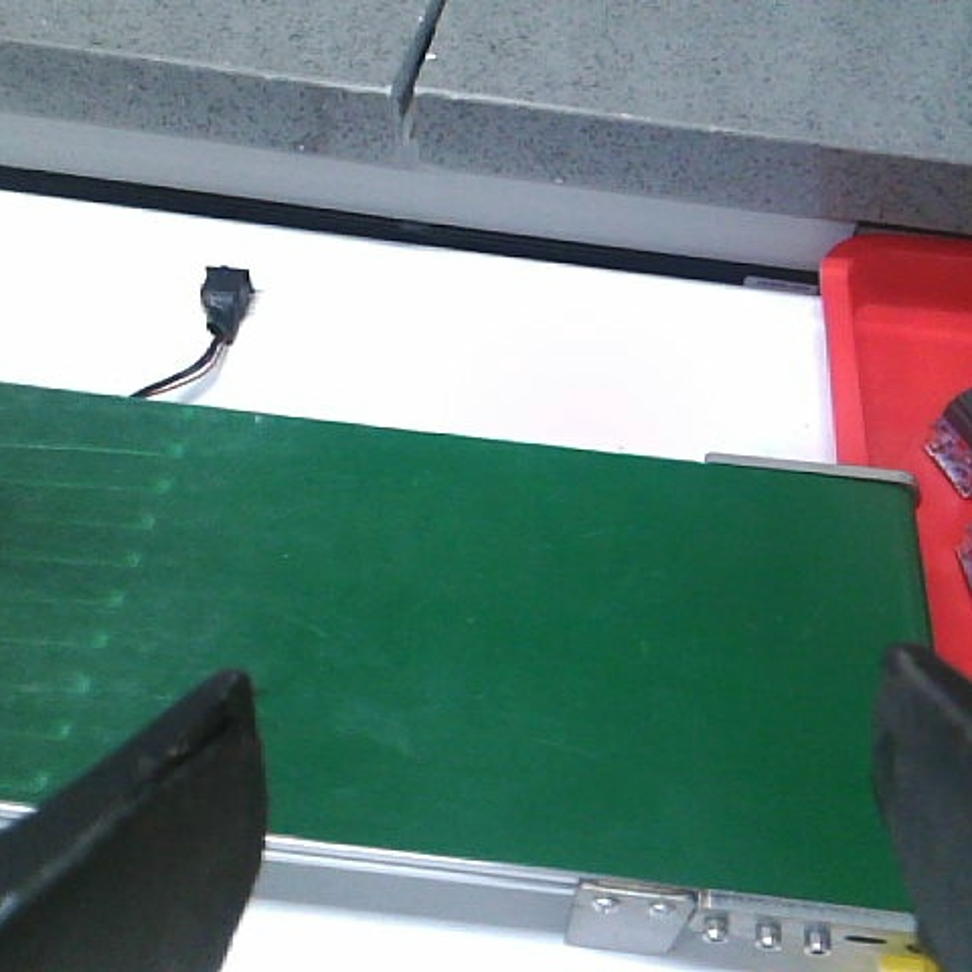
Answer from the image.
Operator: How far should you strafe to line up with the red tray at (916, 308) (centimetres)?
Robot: right: 17.6 centimetres
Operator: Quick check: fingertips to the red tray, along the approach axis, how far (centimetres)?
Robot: 40.8 centimetres
